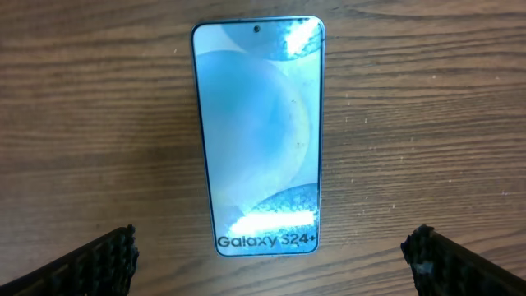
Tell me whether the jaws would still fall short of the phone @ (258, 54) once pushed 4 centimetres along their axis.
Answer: yep
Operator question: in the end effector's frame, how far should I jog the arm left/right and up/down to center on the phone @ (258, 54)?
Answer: left: 0.2 centimetres, up: 5.3 centimetres
